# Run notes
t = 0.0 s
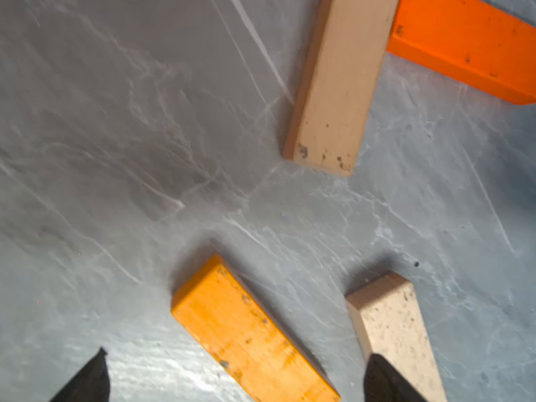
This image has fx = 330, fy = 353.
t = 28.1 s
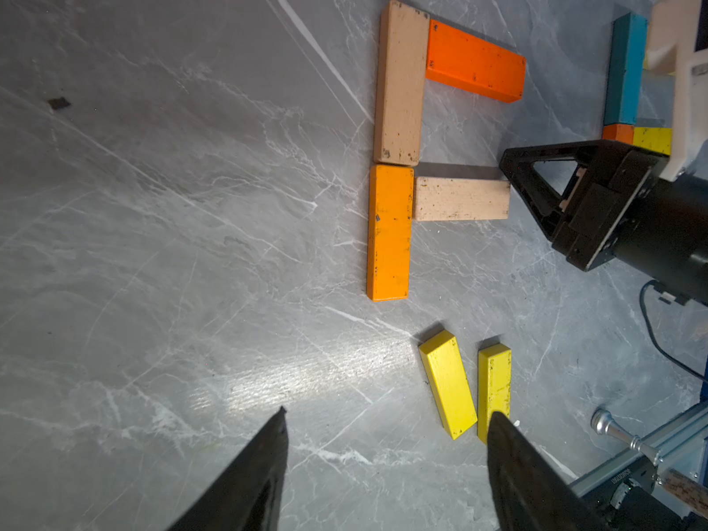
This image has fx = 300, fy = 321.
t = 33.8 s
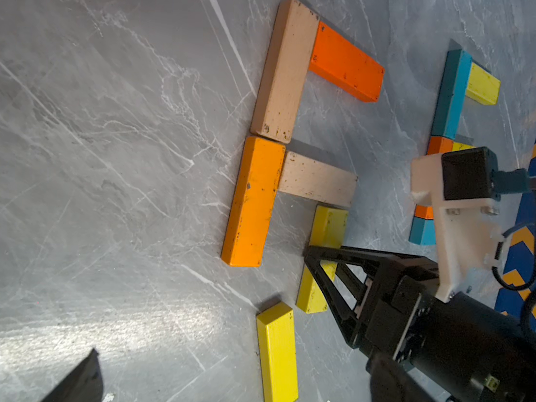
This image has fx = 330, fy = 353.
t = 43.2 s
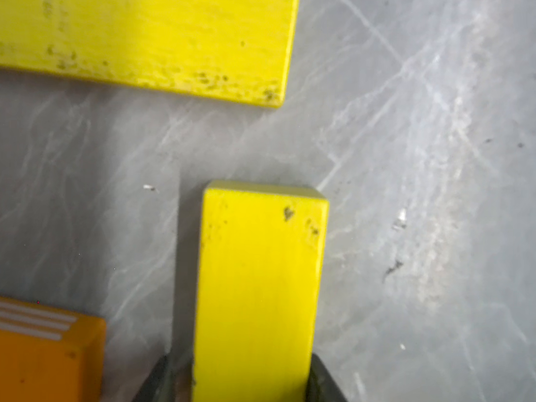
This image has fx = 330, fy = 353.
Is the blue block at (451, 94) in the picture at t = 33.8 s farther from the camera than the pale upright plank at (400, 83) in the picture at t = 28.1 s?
Yes.
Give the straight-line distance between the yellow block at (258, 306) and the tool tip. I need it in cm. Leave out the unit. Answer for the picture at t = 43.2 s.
3.0
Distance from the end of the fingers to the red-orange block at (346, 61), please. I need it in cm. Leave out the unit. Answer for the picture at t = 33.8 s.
23.6
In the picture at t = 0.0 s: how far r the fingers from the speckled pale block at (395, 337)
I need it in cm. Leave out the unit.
9.4
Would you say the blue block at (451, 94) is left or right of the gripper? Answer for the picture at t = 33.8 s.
right
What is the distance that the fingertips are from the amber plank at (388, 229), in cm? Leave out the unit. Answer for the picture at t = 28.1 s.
13.0
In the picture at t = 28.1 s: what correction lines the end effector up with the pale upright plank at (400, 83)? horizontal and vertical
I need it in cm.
0.6 right, 9.7 up
